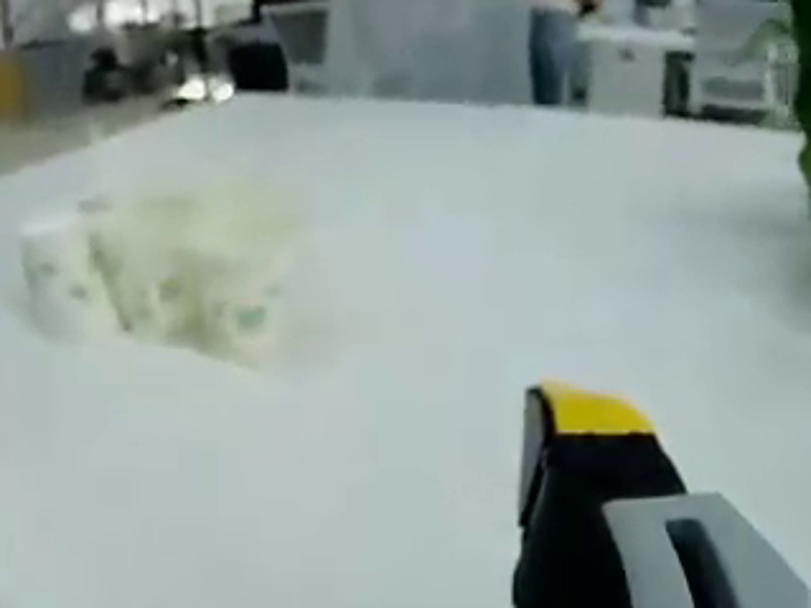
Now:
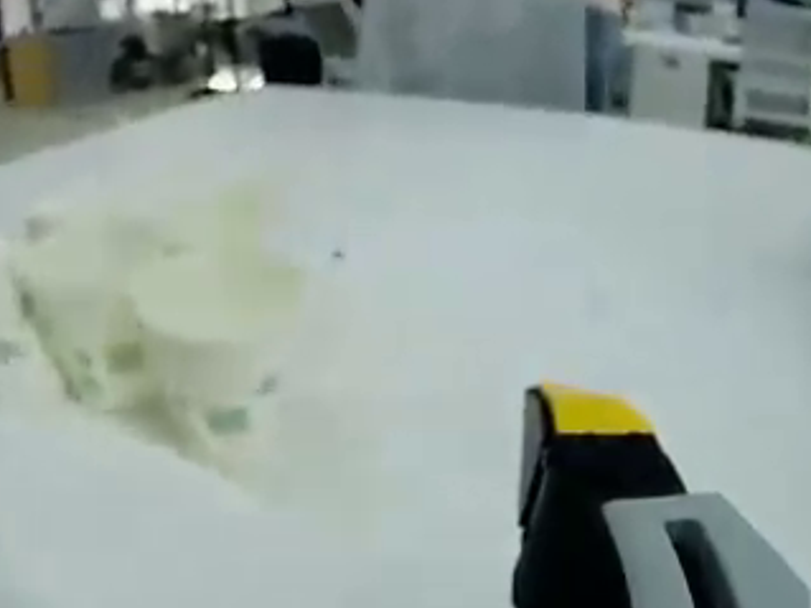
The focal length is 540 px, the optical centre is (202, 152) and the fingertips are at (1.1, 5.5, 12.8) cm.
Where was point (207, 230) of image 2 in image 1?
[200, 233]
